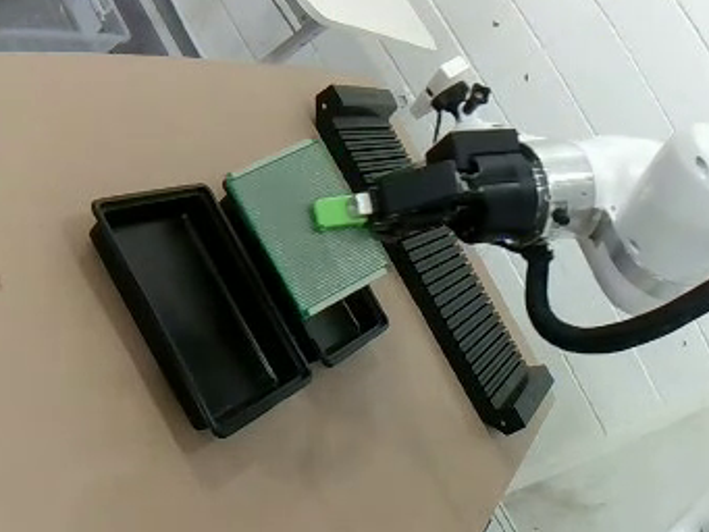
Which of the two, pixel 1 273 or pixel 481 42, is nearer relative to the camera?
pixel 1 273

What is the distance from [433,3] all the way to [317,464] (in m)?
1.79

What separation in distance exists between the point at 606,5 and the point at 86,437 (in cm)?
187.7

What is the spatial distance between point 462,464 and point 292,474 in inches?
11.19

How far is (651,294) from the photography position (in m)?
0.59

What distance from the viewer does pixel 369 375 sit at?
0.74 meters

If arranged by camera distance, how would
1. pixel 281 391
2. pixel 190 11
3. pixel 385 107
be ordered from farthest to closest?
pixel 190 11
pixel 385 107
pixel 281 391

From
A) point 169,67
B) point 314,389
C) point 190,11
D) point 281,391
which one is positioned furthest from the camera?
point 190,11

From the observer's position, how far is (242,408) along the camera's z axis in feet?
1.81

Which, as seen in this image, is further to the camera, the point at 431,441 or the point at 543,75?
the point at 543,75

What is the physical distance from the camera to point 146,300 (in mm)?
515

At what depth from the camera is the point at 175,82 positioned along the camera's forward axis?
0.72 meters

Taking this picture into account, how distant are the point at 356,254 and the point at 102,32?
1.94 m

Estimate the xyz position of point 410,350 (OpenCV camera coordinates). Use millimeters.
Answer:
(63, 94, 837)

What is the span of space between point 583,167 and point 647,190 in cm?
6.3

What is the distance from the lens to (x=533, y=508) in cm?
214.7

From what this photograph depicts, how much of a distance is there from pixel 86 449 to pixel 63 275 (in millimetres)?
126

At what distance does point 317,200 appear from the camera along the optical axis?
55.6 cm

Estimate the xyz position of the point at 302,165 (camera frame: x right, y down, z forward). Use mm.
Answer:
(-39, -76, 557)

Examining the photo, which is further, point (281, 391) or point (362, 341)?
point (362, 341)

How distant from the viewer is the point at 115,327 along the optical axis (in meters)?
0.51

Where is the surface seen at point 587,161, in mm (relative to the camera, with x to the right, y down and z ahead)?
(193, -91, 605)

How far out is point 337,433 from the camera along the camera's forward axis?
655mm
